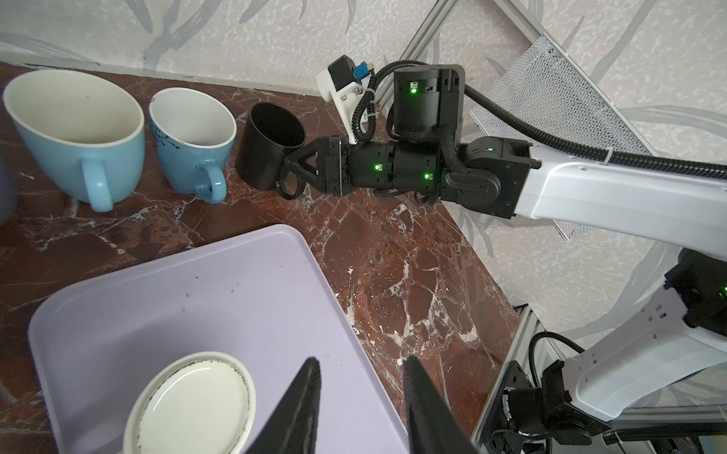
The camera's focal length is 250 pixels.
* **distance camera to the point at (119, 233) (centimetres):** 28.1
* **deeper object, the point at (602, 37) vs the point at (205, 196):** point at (602, 37)
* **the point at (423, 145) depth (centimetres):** 28.6
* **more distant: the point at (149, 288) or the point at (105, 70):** point at (105, 70)
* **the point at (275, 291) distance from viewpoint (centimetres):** 34.3
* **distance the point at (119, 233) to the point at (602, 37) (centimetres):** 85.5
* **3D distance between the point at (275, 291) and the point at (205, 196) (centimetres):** 14.2
